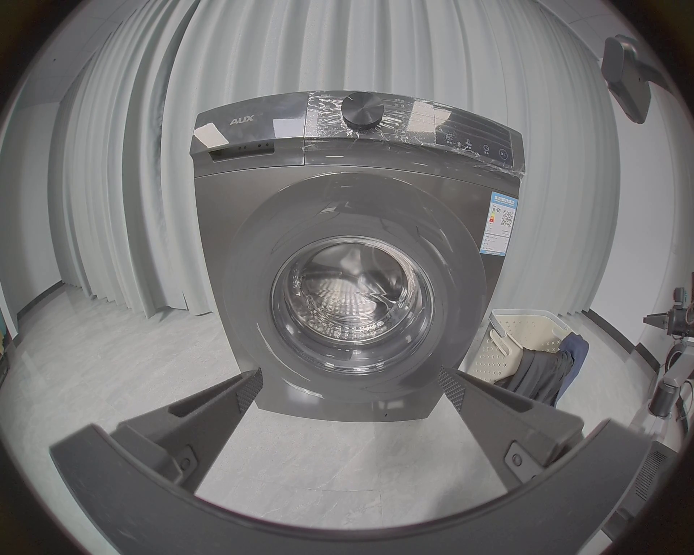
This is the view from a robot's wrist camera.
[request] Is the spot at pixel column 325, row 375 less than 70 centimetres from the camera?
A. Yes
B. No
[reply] A. Yes
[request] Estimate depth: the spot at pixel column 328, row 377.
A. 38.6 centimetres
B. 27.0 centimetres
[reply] A. 38.6 centimetres
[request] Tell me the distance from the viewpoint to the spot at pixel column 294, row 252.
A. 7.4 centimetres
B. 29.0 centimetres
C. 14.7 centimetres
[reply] B. 29.0 centimetres
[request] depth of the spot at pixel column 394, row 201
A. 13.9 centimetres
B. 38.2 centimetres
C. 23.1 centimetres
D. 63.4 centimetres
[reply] C. 23.1 centimetres
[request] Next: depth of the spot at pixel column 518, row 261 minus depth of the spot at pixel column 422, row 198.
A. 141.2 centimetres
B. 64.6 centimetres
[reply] B. 64.6 centimetres
